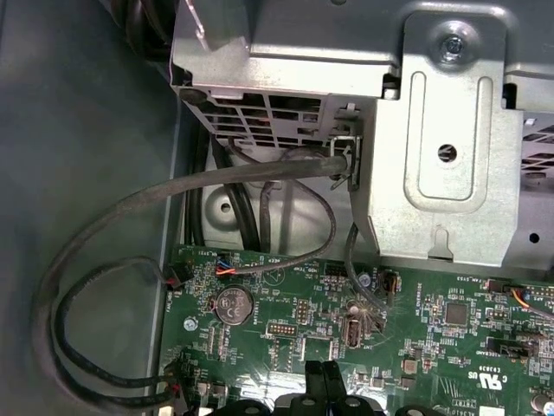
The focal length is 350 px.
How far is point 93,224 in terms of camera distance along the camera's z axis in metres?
0.103

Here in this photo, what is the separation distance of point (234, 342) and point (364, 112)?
140 mm

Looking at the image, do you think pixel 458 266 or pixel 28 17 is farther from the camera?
pixel 458 266

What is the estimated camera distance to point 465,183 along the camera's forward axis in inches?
4.37

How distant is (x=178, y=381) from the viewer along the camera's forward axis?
176mm

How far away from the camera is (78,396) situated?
104mm

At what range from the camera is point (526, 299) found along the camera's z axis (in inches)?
7.32

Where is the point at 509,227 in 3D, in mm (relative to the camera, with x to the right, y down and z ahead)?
(75, 5, 110)

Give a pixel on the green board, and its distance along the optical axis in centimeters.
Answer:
[450, 347], 18.6 centimeters

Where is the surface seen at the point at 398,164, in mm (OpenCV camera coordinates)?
(40, -16, 113)

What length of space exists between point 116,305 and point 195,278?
0.176ft

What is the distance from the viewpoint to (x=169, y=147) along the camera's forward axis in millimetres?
189

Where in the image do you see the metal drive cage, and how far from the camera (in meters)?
(441,173), 0.112 meters

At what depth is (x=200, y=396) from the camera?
0.627 feet

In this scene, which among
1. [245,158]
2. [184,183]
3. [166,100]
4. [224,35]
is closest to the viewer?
[224,35]

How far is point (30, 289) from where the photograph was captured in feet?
0.319

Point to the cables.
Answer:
(103, 218)

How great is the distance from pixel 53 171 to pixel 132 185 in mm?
50

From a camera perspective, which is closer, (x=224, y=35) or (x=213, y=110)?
(x=224, y=35)

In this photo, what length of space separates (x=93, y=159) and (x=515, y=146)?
0.144 meters
